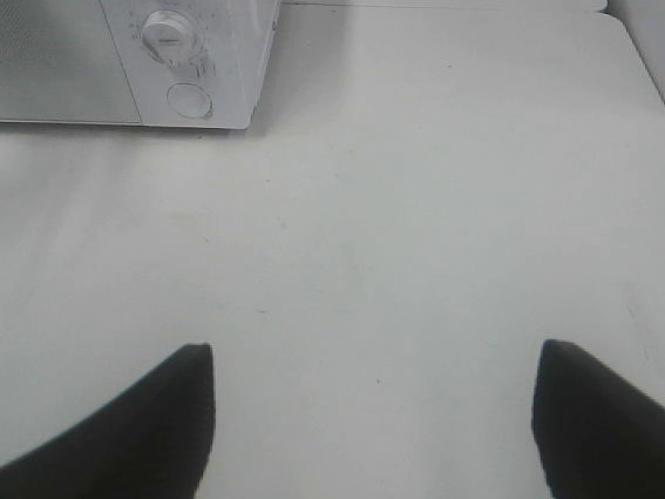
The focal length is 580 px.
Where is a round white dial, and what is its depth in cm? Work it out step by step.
Pixel: (170, 36)
Edges: (159, 61), (182, 15)
Size in pixels = √((182 - 159)² + (61 - 15)²) = 51 px
Physical size ≈ 3.9 cm
Depth = focal length · physical size / size in pixels = 580 · 3.9 / 51 = 44.4 cm
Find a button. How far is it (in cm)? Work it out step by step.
Pixel: (189, 101)
Edges: (168, 100), (210, 100)
Size in pixels = 210 - 168 = 42 px
Physical size ≈ 3.5 cm
Depth = focal length · physical size / size in pixels = 580 · 3.5 / 42 = 48.3 cm
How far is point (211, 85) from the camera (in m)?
0.481
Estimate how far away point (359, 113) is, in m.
0.561
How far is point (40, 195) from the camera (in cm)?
48.2
